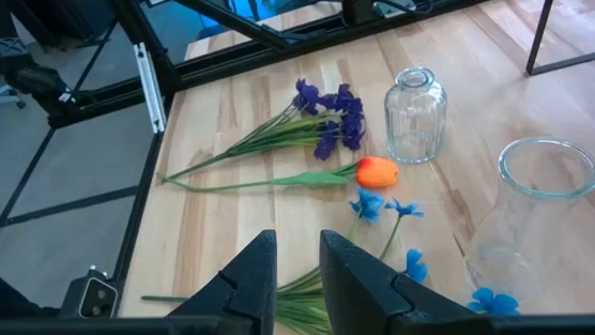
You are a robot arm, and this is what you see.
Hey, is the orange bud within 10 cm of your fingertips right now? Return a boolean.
False
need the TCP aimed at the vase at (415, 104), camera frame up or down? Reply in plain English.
In the picture, up.
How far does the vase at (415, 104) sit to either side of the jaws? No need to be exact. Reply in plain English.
Probably 13 cm right.
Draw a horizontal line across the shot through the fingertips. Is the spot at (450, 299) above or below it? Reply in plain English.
The spot at (450, 299) appears below the fingertips in the shot.
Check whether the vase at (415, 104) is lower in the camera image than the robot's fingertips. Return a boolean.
False.
